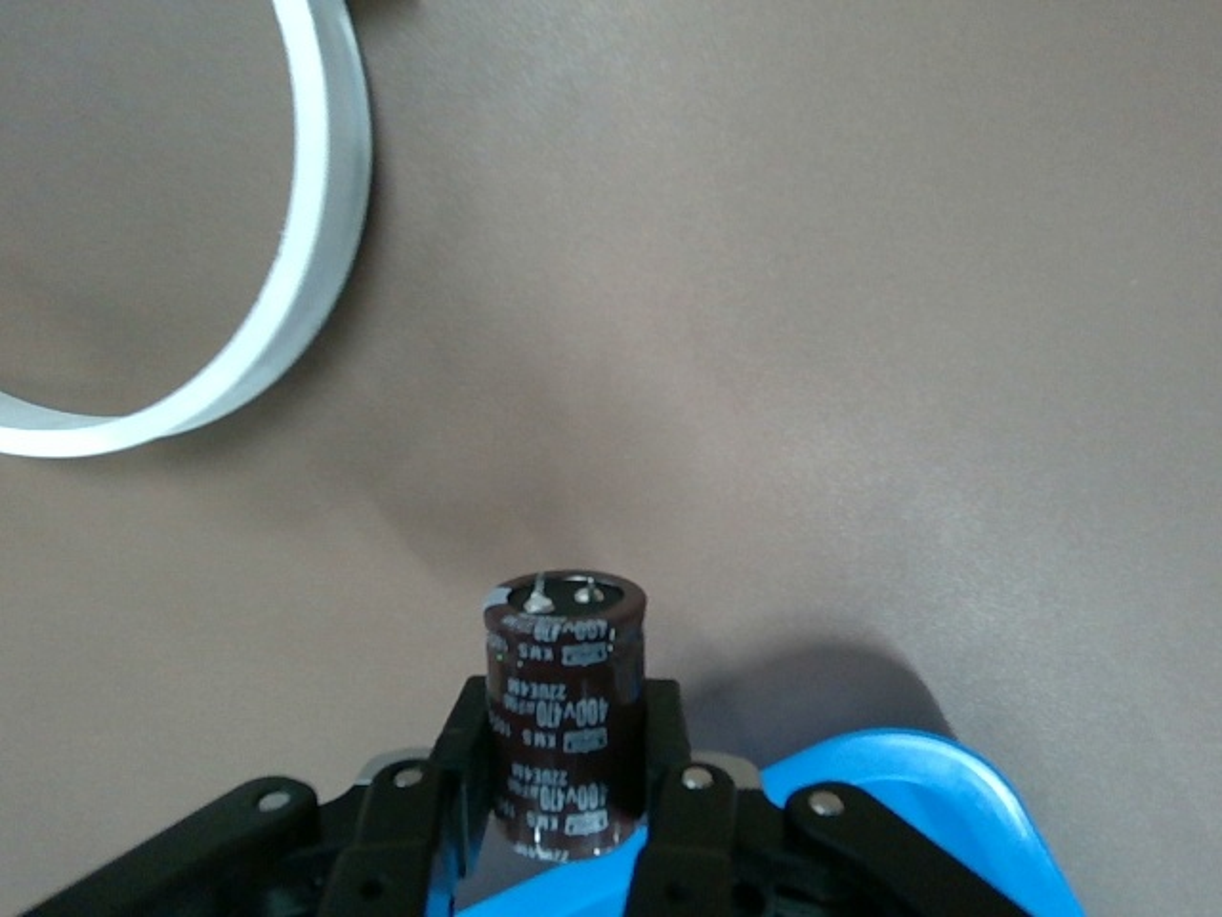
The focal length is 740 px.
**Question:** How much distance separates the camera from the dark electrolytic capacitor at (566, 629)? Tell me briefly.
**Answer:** Close to 4.9 inches.

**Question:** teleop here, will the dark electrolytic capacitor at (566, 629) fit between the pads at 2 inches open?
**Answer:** yes

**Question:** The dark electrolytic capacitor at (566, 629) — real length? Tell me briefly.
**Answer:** Maybe 2.0 inches.

